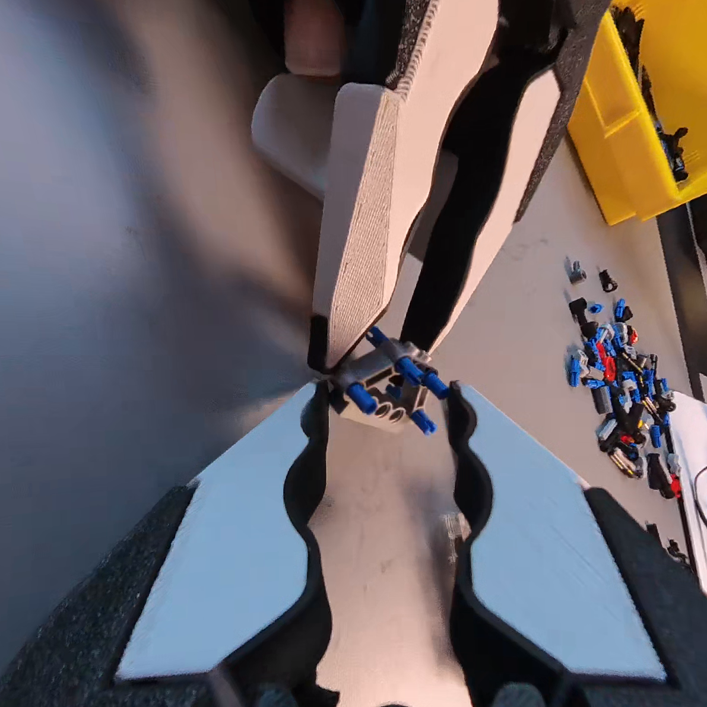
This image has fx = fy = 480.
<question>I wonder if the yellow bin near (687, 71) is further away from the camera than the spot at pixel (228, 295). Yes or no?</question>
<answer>yes</answer>
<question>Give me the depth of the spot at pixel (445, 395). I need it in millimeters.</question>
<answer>141mm</answer>
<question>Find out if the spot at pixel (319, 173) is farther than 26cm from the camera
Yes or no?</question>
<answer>no</answer>
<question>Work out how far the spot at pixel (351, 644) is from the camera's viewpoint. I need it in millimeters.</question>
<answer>134mm</answer>
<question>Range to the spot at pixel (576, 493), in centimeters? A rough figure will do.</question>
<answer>9cm</answer>
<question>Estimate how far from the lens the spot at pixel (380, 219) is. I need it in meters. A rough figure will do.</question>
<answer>0.12m</answer>
